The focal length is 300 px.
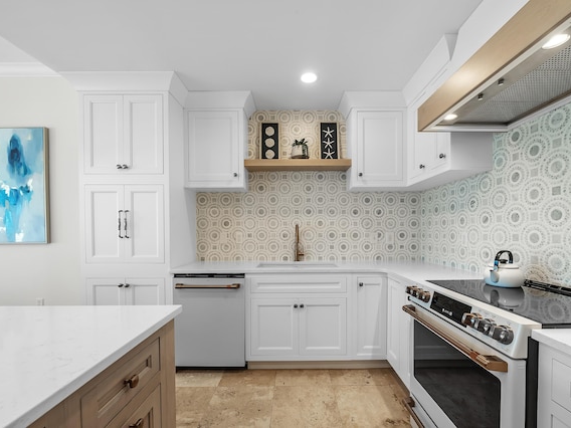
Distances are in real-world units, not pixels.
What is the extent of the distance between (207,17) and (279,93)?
1.09 meters

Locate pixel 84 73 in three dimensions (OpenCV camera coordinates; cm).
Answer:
(-159, -112, 244)

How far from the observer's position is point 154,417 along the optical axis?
3.59ft

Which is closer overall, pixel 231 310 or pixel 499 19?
pixel 499 19

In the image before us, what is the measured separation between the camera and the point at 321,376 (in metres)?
2.48

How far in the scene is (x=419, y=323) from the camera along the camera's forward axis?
1734 mm

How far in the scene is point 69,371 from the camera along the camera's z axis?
0.71m

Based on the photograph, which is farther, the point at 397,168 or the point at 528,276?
the point at 397,168

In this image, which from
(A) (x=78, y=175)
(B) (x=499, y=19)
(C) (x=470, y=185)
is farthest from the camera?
(A) (x=78, y=175)

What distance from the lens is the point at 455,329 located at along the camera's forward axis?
1371 millimetres

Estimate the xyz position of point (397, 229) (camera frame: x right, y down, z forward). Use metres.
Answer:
(1.17, 0.16, 3.11)

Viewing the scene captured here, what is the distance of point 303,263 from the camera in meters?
3.07

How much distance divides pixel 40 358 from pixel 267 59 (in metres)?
2.14

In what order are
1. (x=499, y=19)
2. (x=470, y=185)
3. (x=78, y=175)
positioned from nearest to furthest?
(x=499, y=19) → (x=470, y=185) → (x=78, y=175)

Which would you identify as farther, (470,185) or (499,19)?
(470,185)

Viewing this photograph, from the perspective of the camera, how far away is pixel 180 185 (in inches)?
108

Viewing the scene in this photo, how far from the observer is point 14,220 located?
2.85 m

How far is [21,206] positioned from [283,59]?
8.90ft

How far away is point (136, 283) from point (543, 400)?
2592 mm

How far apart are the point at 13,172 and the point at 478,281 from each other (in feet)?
12.7

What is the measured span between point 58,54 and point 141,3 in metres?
0.98

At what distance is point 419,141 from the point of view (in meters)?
2.43

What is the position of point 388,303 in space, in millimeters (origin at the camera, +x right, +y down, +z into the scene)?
(865, 753, 2503)
